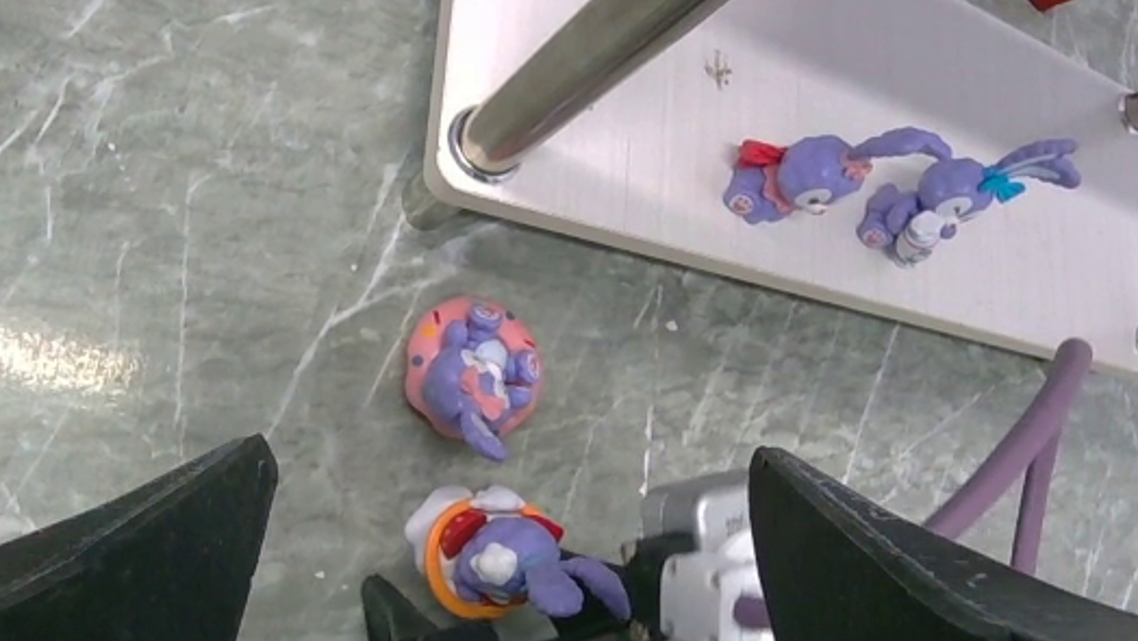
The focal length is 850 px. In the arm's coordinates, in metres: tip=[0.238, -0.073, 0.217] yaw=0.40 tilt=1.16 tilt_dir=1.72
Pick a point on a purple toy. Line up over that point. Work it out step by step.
Purple toy: at (956, 190)
Spot straight below the gripper: (260, 501)
Error right in the image: about 0.269 m
Error up in the image: about 0.141 m
Image right, in the arm's axes = (cos(yaw), sin(yaw)) = (cos(0.40), sin(0.40)) = (0.921, 0.389)
Image up, in the arm's axes = (-sin(yaw), cos(yaw)) = (-0.389, 0.921)
Move = error right * image right + error up * image up = 0.269 * (0.921, 0.389) + 0.141 * (-0.389, 0.921) = (0.193, 0.235) m
Target = tip + move = (0.238, -0.073) + (0.193, 0.235) = (0.431, 0.162) m
Length of the move = sqrt(0.193^2 + 0.235^2) = 0.304 m
Lined up to begin with (within 0.02 m)? 0.304 >= 0.02, so no
